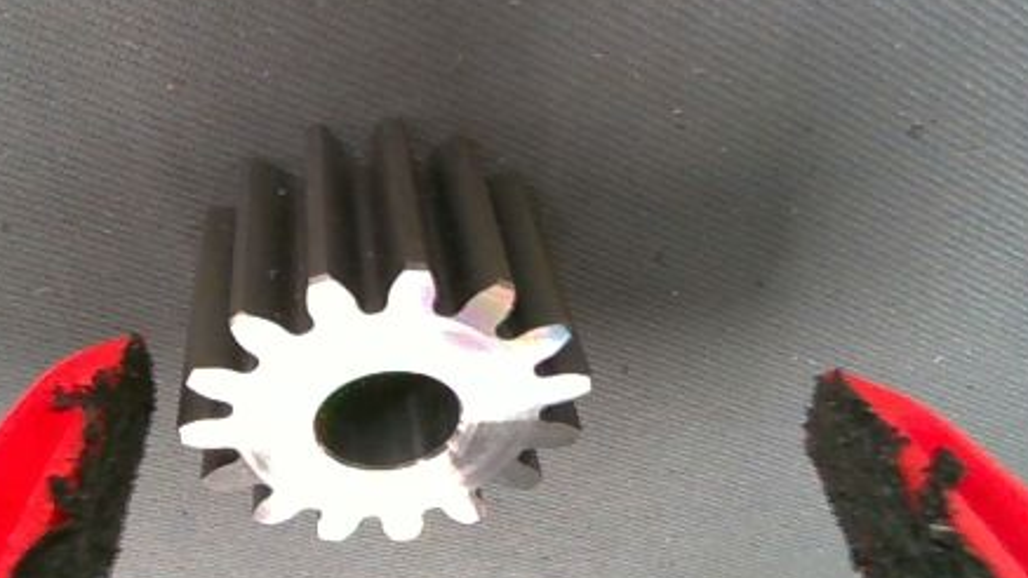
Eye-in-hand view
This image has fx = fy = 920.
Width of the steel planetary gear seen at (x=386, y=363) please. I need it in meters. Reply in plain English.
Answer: 0.036 m
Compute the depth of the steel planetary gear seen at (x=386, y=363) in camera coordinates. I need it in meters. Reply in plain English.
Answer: 0.083 m, roughly.
